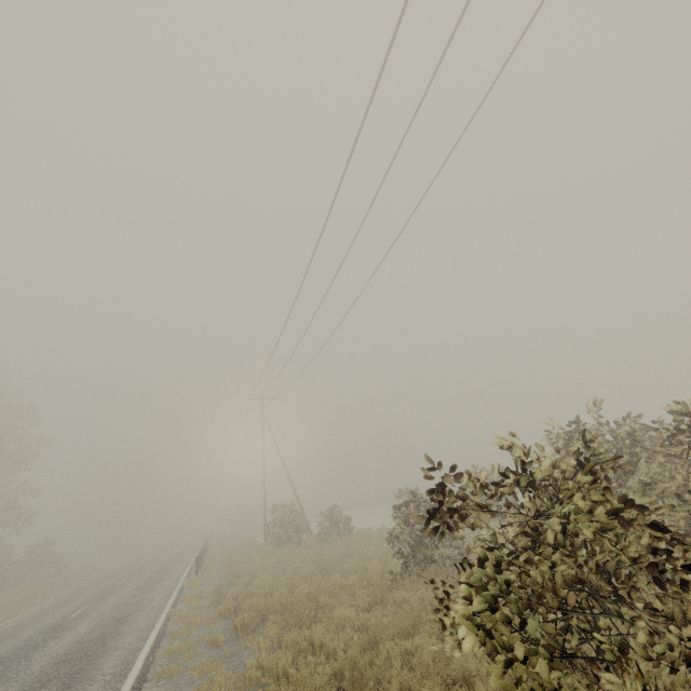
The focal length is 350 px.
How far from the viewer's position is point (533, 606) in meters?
2.88

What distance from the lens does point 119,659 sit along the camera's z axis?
8.31 metres

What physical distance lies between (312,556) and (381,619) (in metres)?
10.7

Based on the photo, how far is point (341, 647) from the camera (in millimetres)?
6668

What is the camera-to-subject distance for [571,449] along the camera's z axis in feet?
22.8

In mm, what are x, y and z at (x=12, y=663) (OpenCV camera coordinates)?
(-8872, 8470, 9203)

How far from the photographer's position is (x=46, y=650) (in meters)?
9.80

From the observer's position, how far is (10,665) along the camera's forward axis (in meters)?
9.06

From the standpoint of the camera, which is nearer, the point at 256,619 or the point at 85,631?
the point at 256,619

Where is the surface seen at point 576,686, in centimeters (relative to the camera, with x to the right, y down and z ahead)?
(176, 259, 263)

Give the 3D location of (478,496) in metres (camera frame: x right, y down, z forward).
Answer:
(1.40, 1.58, 3.62)

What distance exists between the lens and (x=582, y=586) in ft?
11.5

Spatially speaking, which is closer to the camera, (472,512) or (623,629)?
(472,512)

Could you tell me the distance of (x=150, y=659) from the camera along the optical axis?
8.24m

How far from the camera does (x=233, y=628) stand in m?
9.00

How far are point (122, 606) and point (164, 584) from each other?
147 inches

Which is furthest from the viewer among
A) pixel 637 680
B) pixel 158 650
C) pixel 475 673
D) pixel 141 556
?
pixel 141 556

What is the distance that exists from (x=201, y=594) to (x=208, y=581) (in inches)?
104

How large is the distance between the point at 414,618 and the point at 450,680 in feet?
8.67

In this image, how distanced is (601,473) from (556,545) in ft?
2.98

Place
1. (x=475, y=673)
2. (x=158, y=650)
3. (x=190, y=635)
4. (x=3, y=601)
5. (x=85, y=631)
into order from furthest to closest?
1. (x=3, y=601)
2. (x=85, y=631)
3. (x=190, y=635)
4. (x=158, y=650)
5. (x=475, y=673)

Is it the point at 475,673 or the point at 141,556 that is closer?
the point at 475,673
